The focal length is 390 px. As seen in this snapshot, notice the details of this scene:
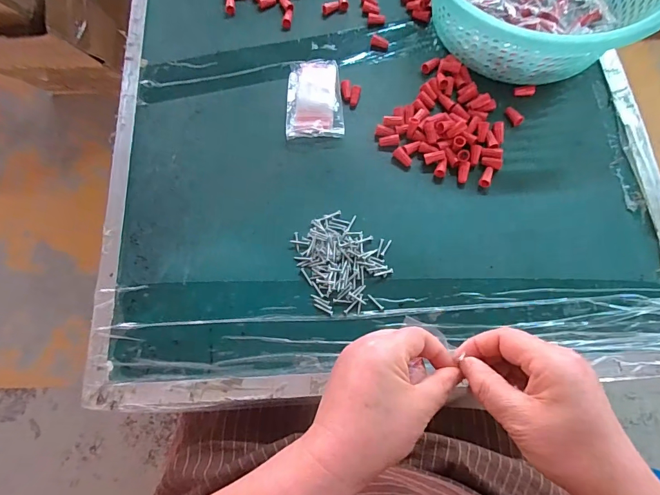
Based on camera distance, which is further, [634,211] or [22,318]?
[22,318]

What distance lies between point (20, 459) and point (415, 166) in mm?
1472

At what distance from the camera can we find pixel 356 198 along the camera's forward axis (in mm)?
429

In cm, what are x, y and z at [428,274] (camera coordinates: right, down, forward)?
(10.1, 2.7, 39.9)

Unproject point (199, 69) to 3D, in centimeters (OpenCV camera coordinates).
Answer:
(-16.7, -22.7, 49.7)

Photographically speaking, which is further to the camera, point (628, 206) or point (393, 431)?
point (628, 206)

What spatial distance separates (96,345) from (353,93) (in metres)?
0.392

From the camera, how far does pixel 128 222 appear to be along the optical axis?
43.0 centimetres

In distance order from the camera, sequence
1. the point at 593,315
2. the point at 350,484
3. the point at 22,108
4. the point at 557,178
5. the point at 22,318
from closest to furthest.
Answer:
the point at 350,484
the point at 593,315
the point at 557,178
the point at 22,318
the point at 22,108

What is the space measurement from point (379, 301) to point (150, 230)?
0.261 m

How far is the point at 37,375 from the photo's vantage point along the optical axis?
121.1 cm

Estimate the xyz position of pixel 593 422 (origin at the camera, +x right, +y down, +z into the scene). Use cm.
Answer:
(15.5, 10.3, 22.9)

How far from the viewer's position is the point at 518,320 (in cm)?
38.3

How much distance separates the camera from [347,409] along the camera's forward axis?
0.249 m

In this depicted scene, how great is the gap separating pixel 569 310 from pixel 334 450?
282mm

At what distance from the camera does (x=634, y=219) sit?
40.9cm

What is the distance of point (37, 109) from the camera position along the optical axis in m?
1.355

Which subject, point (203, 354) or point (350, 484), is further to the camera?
point (203, 354)

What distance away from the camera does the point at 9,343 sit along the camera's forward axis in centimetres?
118.0

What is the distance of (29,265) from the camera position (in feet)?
4.076

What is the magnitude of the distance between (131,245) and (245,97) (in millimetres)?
218

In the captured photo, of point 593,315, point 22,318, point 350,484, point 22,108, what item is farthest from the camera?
point 22,108

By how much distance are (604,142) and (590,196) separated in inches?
2.95
